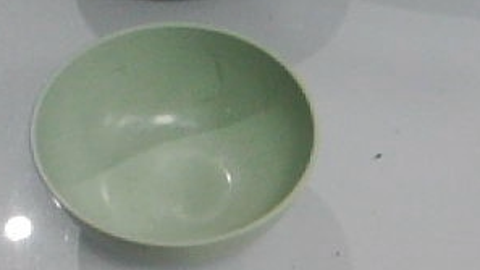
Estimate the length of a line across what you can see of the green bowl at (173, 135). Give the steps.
Physical size ≈ 13.7 cm
Opposite edges: (33, 135), (314, 135)
Apparent size = 314 − 33 = 281 px
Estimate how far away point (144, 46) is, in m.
0.431
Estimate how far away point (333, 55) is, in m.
0.500
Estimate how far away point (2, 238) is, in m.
0.415
